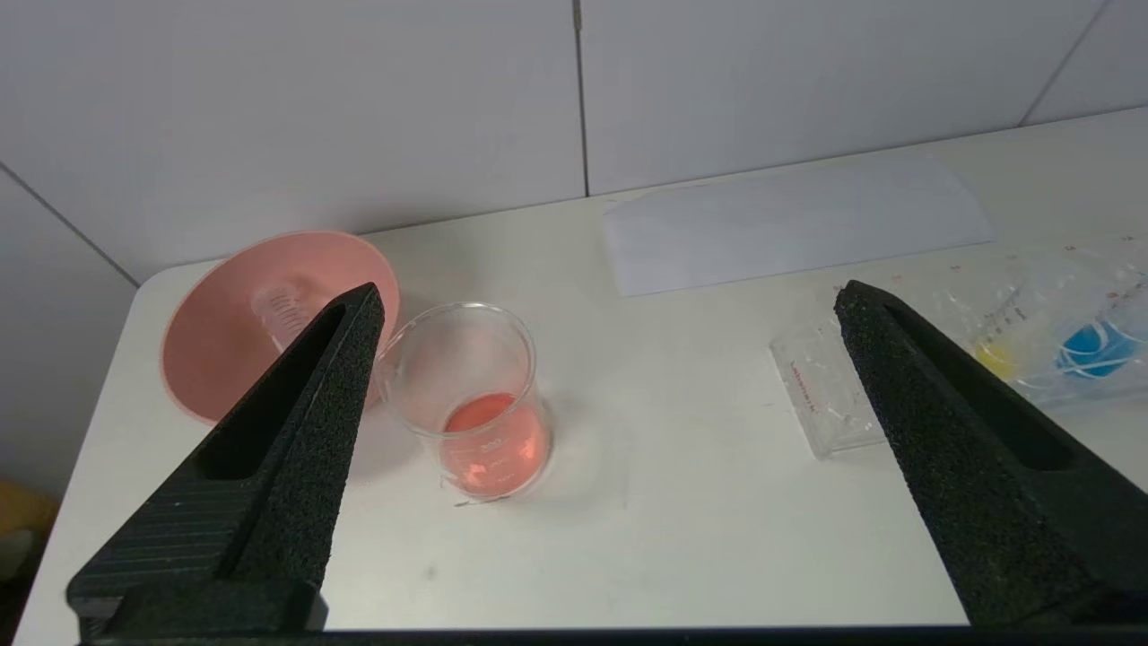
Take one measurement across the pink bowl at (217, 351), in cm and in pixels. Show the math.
Actual span ≈ 14.9 cm
Opposite edges: (161, 366), (388, 264)
Span in pixels = √((388 - 161)² + (366 - 264)²) = 249 px
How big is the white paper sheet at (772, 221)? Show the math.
Actual span ≈ 30.1 cm
Opposite edges: (609, 247), (967, 192)
Span in pixels = √((967 - 609)² + (247 - 192)²) = 362 px
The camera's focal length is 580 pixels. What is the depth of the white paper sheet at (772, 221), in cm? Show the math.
Distance = focal length × actual span / span in pixels = 580 × 30.1 / 362 = 48.2 cm
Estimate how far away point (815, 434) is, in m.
0.368
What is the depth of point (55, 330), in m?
0.537
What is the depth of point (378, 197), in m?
0.471
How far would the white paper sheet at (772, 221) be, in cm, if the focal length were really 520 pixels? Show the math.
Distance = focal length × actual span / span in pixels = 520 × 30.1 / 362 = 43.2 cm
